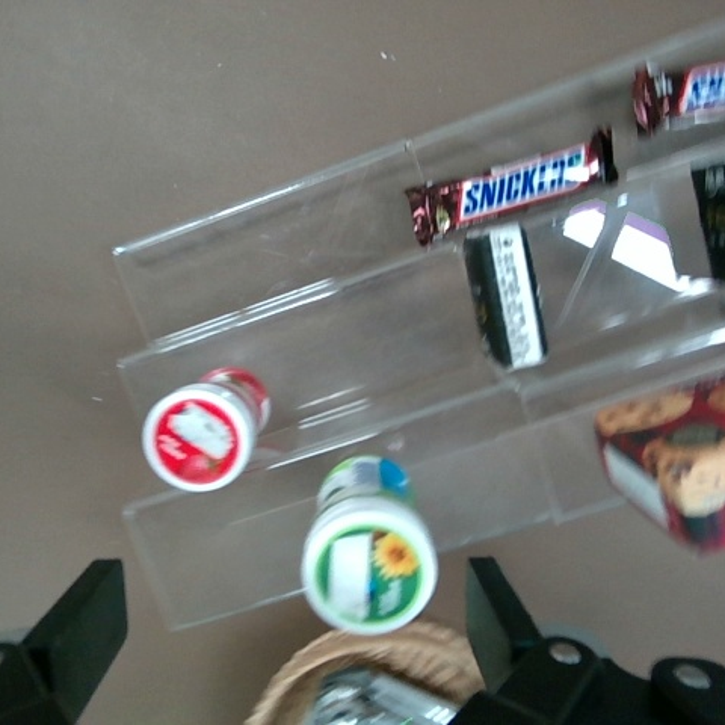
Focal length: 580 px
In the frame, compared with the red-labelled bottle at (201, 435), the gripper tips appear lower.
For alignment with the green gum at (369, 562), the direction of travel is right.
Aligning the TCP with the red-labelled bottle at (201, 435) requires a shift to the left.
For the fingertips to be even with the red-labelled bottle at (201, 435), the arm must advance 143 millimeters.
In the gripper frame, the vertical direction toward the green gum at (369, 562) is down.
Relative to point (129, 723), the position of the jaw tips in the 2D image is higher.
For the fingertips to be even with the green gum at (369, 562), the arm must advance 79 millimeters.
